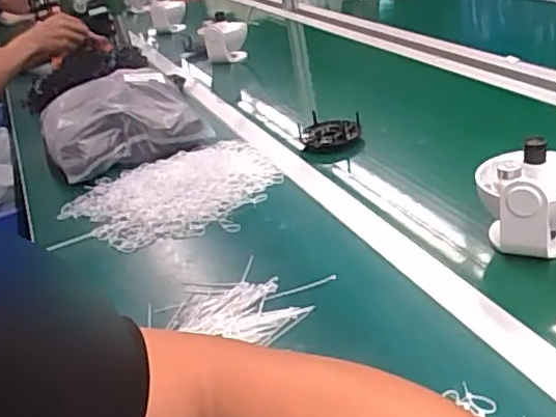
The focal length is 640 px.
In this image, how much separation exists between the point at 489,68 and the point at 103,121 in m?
0.676

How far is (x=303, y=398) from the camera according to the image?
0.310m

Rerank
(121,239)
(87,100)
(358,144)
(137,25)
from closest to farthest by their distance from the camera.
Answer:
(121,239) < (358,144) < (87,100) < (137,25)

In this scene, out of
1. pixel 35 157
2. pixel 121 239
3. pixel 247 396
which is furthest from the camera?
pixel 35 157

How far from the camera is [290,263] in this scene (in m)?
0.724

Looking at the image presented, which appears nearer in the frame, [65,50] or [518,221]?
[518,221]

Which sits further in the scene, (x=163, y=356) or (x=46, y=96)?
(x=46, y=96)

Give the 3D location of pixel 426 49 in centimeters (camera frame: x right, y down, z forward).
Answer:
(31.1, -33.3, 131.8)

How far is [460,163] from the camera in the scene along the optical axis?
872 mm

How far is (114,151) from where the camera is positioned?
1020 mm

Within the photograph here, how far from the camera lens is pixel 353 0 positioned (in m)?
2.649

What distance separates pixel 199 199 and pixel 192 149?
18.7 cm

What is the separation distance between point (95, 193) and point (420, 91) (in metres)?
0.759

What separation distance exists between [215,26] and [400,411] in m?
1.250

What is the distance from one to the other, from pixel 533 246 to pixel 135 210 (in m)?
0.511

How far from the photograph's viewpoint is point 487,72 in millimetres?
1128

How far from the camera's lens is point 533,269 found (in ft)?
2.123

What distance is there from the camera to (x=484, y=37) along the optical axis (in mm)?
2196

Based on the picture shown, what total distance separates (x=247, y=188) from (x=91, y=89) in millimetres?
421

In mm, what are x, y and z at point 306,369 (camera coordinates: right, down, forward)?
(15, 82, 327)

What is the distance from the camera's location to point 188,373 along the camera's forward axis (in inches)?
12.62

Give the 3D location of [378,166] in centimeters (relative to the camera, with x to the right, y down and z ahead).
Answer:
(14.2, -6.0, 90.1)

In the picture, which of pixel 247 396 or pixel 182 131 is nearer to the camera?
pixel 247 396
